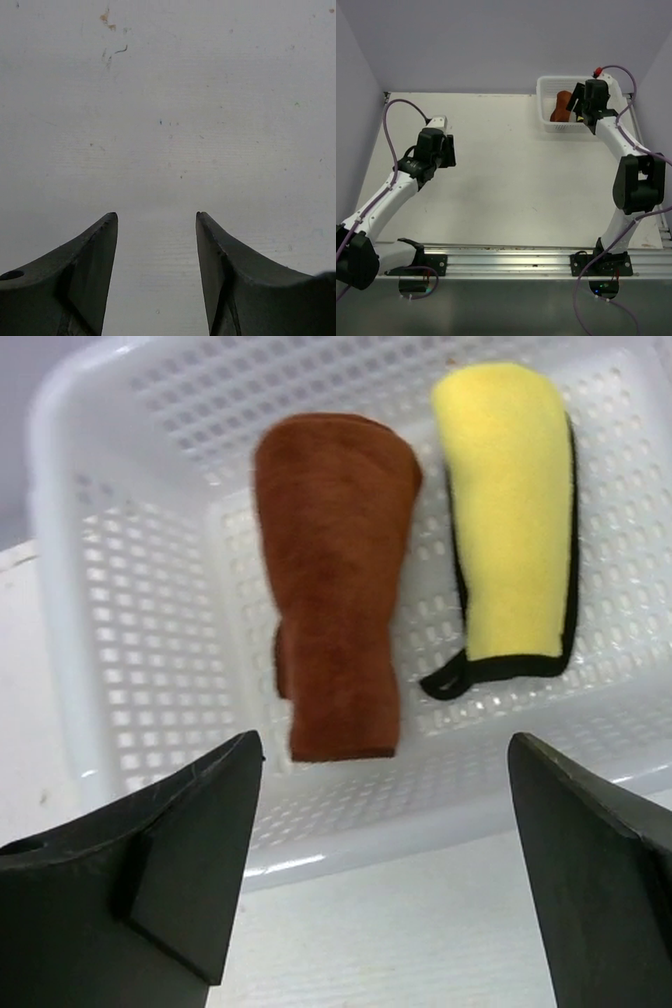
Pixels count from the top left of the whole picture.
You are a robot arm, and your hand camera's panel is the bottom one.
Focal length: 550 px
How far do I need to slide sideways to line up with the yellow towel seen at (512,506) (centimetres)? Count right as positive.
5.9
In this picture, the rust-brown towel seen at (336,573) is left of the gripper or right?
left
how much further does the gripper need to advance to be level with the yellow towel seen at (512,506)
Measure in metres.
0.150
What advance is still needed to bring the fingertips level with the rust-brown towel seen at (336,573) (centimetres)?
12.5
